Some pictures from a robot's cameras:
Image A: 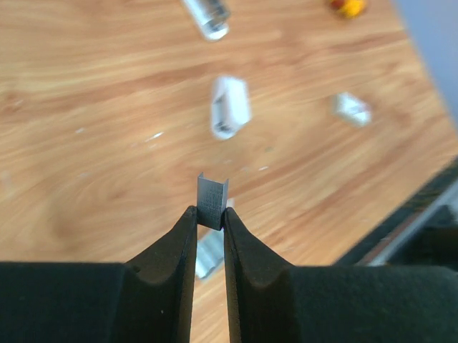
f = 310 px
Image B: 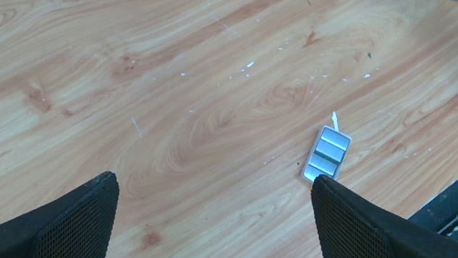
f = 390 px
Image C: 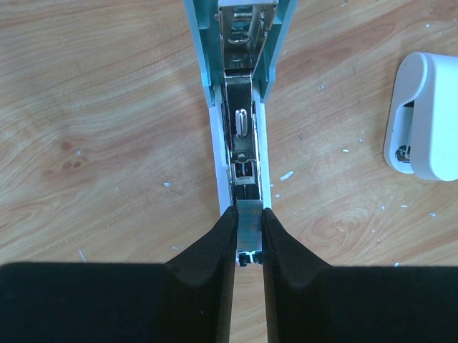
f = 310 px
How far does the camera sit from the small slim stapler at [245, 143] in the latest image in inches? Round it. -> Seen from the camera, the small slim stapler at [245, 143] in the latest image lies at a depth of 6 in.
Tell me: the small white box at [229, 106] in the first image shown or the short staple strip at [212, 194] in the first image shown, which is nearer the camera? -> Comparing the small white box at [229, 106] in the first image shown and the short staple strip at [212, 194] in the first image shown, the smaller distance from the camera belongs to the short staple strip.
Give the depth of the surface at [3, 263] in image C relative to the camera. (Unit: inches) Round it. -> The distance from the camera to the surface at [3, 263] in image C is 8 in.
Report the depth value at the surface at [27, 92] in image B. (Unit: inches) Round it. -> The surface at [27, 92] in image B has a depth from the camera of 14 in.
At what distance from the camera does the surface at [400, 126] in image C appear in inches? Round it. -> The picture puts the surface at [400, 126] in image C at a depth of 7 in.
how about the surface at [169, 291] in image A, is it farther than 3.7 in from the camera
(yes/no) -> No
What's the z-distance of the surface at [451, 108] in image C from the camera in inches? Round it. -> The z-distance from the camera to the surface at [451, 108] in image C is 6 in.
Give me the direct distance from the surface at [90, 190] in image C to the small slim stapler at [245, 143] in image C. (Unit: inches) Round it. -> The vector from the surface at [90, 190] in image C to the small slim stapler at [245, 143] in image C has a length of 4 in.
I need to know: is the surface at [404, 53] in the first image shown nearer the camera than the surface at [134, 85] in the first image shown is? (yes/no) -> No
